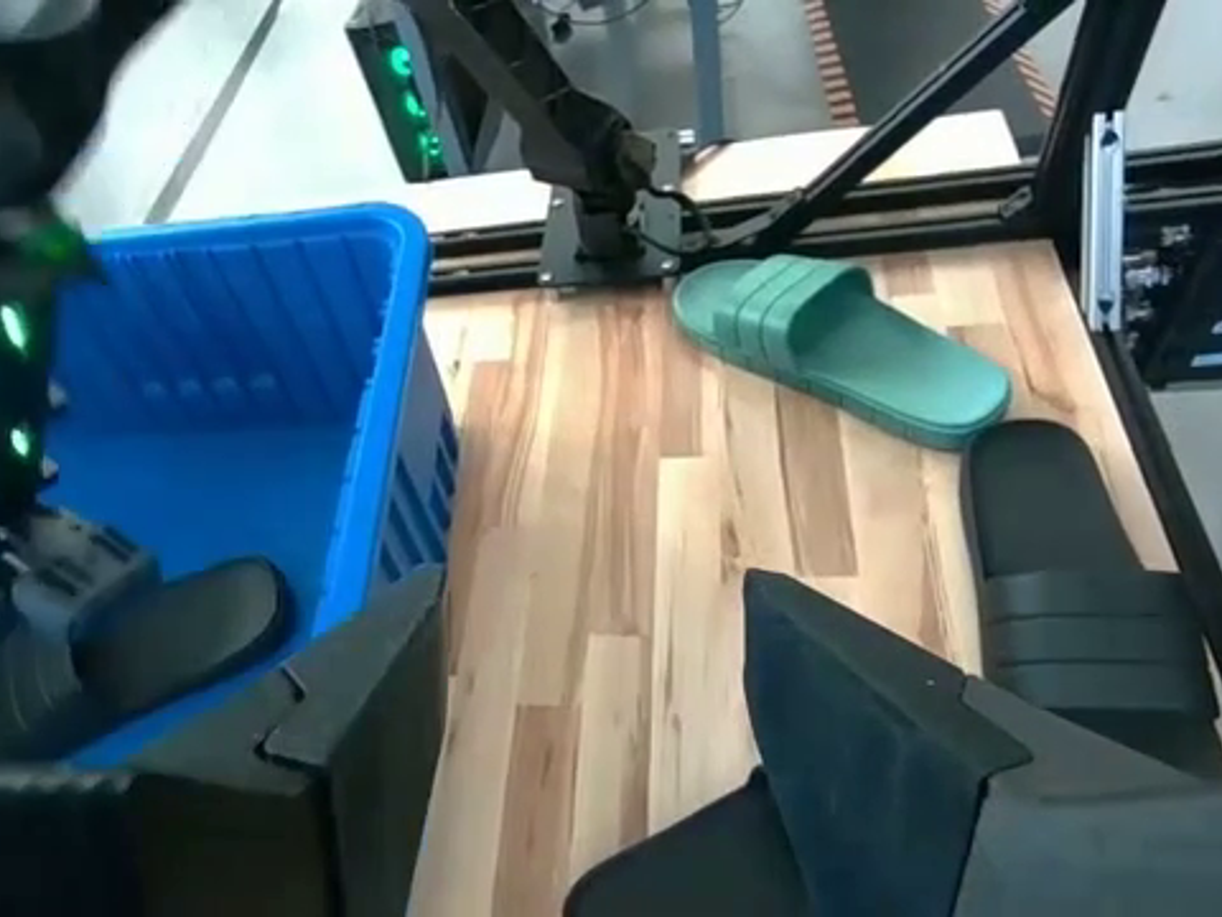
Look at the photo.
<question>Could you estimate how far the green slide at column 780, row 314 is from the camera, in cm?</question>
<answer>60.8 cm</answer>
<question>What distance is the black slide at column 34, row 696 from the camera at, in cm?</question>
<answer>53.1 cm</answer>
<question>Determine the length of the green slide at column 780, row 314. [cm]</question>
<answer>26.2 cm</answer>
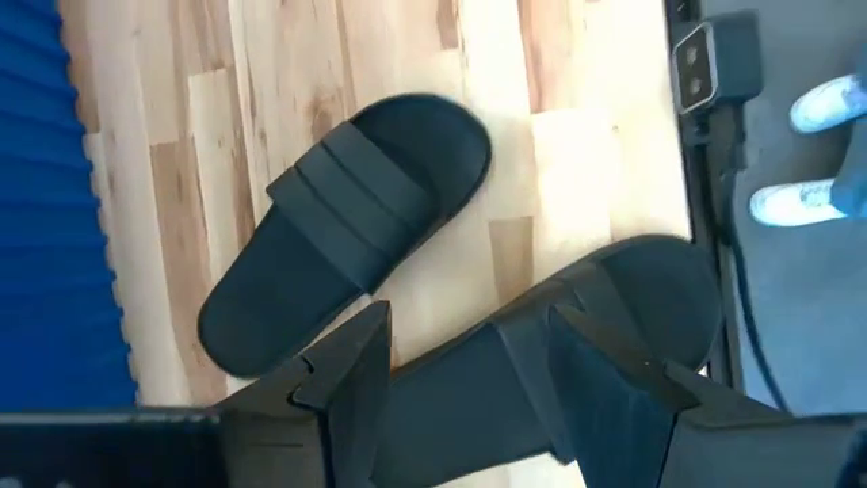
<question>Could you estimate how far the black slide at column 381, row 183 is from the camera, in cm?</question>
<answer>27.3 cm</answer>
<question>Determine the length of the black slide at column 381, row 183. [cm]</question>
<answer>25.8 cm</answer>
